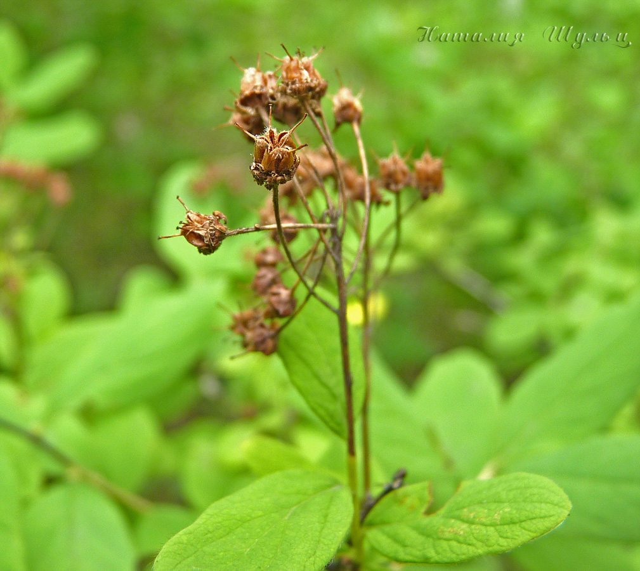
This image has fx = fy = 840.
- how far away is the dried follicle near (274, 155) from the camera in this shot
- 7.3 cm
- Ranking the seed capsule near (202, 229) and point (594, 460) by distance from the camera, which comes out farther?
- point (594, 460)
- Depth order question: does point (557, 466) come after the green leaf near (478, 520) going away from the camera? (yes/no)
- yes
- What's the distance to the plant stem near (349, 402) from the camera position?
- 8.3 cm
- Between the seed capsule near (202, 229) and the green leaf near (478, 520), how far is it?
- 3.7 cm
